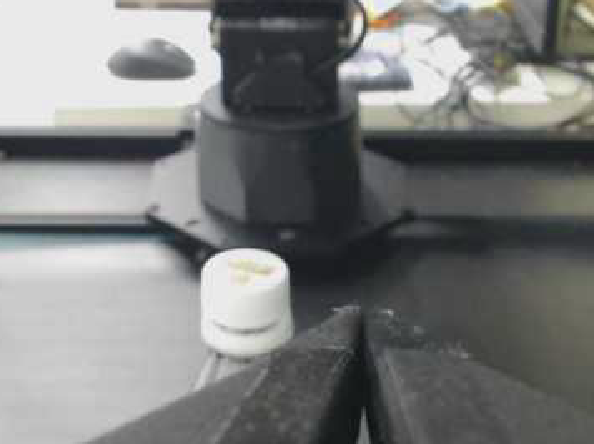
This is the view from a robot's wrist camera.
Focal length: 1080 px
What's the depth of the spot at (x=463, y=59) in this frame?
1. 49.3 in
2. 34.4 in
1. 49.3 in
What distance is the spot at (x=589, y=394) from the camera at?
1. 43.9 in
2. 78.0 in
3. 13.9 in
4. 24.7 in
4. 24.7 in
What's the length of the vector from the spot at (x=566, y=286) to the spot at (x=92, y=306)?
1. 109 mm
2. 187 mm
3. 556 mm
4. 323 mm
4. 323 mm
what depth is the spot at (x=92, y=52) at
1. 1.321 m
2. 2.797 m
1. 1.321 m
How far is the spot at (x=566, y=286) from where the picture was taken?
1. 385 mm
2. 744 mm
2. 744 mm
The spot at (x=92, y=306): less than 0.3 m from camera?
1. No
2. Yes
1. No
